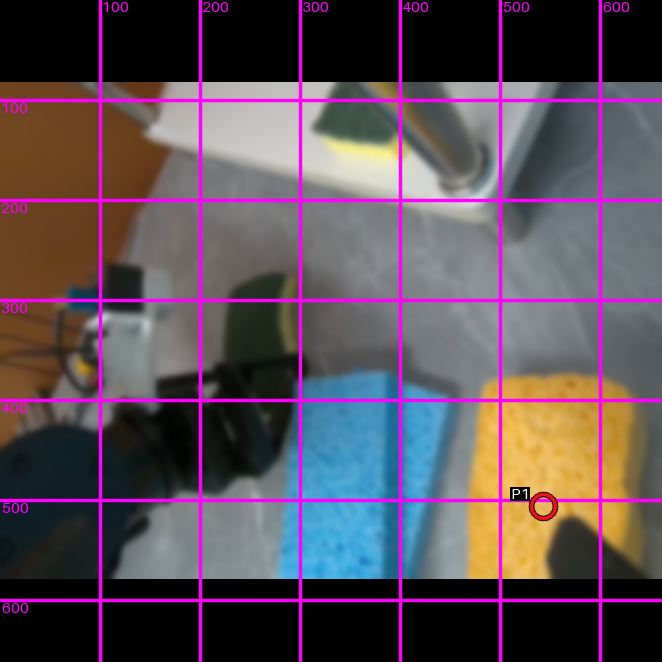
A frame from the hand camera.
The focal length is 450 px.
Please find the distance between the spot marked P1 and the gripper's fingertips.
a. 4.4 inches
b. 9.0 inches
a
